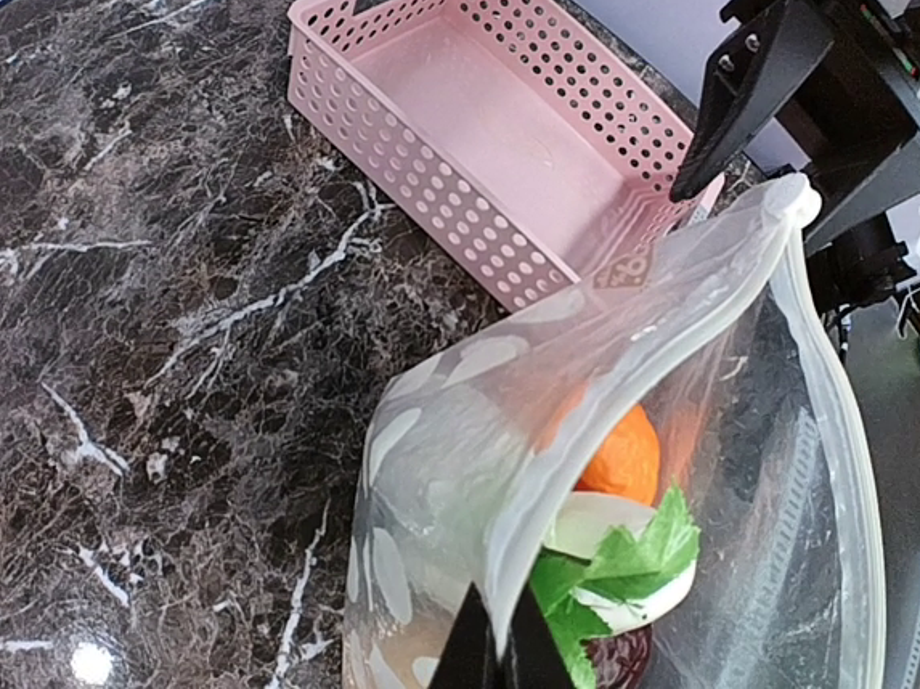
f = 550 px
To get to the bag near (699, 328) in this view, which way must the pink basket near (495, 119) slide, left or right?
Right.
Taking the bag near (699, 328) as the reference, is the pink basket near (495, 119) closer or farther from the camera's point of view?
Farther.
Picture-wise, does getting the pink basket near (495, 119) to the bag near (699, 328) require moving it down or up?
Down.
